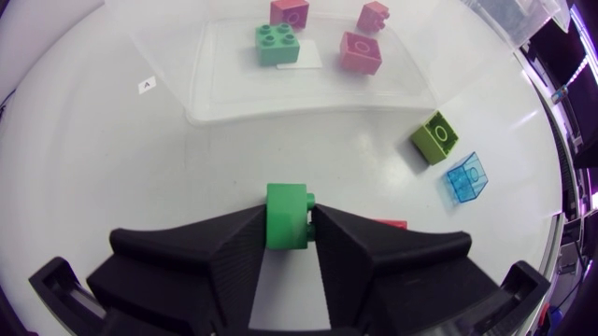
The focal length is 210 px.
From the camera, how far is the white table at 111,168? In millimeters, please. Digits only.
122

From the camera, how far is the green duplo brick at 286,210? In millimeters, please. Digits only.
101

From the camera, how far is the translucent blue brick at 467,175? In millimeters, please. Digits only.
126

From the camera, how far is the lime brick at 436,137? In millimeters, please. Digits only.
136

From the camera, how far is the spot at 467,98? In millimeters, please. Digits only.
192

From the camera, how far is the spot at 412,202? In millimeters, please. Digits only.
135

